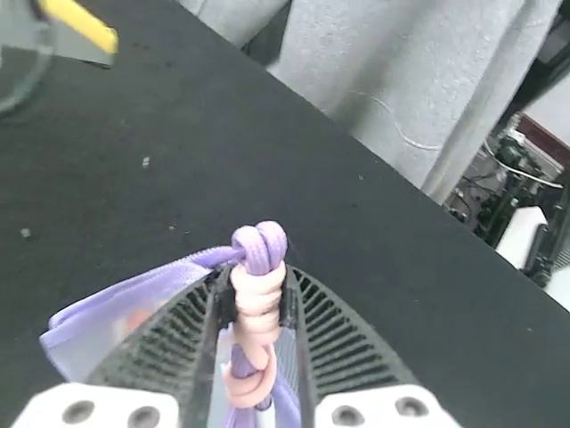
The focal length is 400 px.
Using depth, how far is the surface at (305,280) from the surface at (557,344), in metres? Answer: 0.405m.
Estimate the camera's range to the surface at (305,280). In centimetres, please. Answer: 12.6cm.
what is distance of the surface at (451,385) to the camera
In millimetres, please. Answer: 369mm.
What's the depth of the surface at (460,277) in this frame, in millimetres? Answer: 415mm.
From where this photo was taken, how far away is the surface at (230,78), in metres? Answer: 0.464m.
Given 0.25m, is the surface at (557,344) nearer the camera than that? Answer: No.
